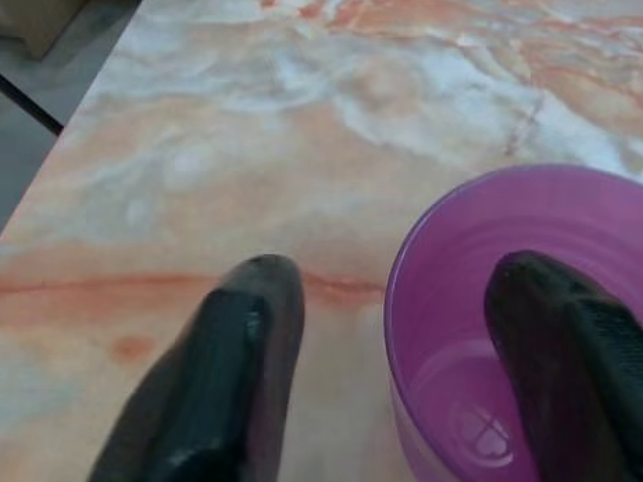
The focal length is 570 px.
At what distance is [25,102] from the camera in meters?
0.829

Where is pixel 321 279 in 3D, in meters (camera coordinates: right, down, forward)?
(0.000, 0.013, 0.196)

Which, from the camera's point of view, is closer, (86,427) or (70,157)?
(86,427)

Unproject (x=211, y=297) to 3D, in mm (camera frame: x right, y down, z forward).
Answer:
(-14, 7, 74)

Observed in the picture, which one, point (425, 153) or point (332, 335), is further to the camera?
point (425, 153)

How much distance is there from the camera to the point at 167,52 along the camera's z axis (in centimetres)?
26.5

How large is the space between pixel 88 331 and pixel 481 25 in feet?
0.721

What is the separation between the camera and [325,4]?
0.282m

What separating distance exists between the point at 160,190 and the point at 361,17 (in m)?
0.134

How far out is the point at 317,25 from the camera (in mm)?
272

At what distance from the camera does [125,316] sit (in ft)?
0.628

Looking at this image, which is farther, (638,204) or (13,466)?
(13,466)

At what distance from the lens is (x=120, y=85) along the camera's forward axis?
253 millimetres

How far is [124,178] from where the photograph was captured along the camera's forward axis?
0.736 ft

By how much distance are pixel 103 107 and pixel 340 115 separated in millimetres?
101

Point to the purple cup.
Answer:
(456, 388)

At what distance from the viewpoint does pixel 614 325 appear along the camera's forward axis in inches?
2.68

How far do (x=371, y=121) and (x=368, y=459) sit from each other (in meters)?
0.135
